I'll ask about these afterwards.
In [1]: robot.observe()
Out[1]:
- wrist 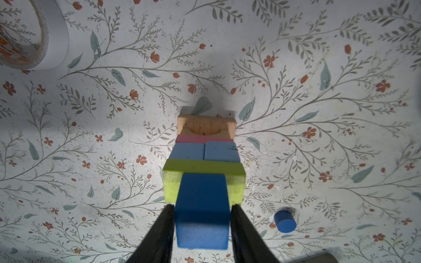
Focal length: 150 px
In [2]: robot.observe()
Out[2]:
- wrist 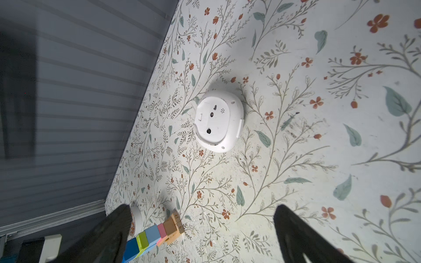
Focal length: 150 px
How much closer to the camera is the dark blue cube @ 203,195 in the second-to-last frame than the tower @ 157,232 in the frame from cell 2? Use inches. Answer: 10.1 in.
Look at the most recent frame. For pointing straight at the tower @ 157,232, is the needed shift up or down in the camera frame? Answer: Down.
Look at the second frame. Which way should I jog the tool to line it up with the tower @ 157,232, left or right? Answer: Left.
